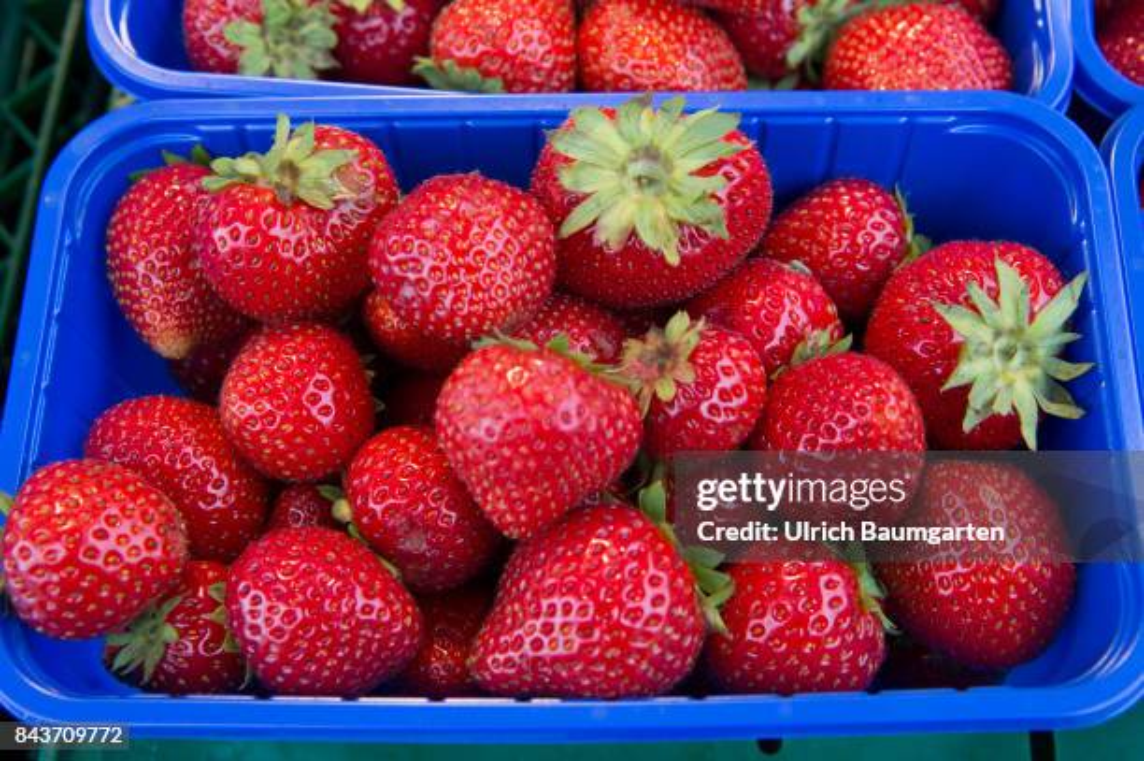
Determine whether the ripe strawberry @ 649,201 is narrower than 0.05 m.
Yes.
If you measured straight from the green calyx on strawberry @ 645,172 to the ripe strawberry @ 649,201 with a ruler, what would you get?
0.005 m
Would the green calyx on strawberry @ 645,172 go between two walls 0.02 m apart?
No.
